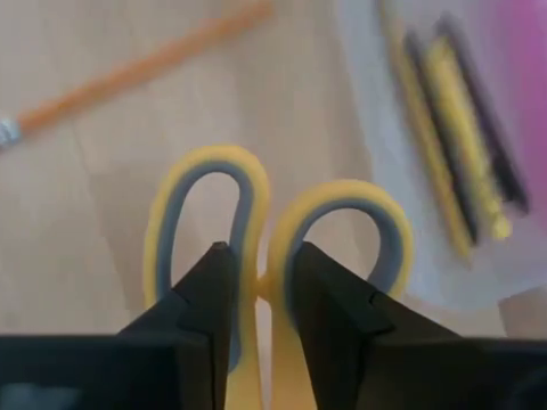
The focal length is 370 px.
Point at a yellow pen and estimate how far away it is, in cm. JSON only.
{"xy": [452, 98], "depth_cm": 24.6}
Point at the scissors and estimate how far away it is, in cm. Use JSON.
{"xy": [347, 194], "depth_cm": 9.4}
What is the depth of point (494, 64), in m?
0.259
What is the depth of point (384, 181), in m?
0.237
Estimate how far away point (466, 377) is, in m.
0.039
